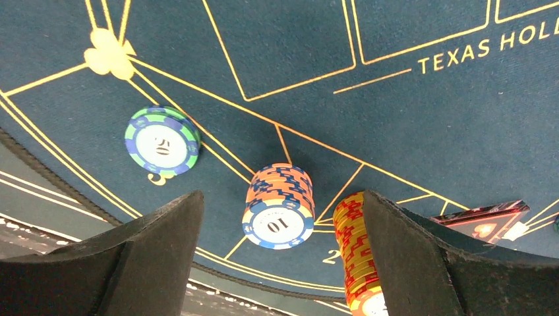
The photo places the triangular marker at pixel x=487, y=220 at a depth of 19.7cm.
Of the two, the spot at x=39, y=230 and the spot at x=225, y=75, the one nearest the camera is the spot at x=225, y=75.
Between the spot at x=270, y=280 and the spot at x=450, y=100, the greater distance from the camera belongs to the spot at x=270, y=280.
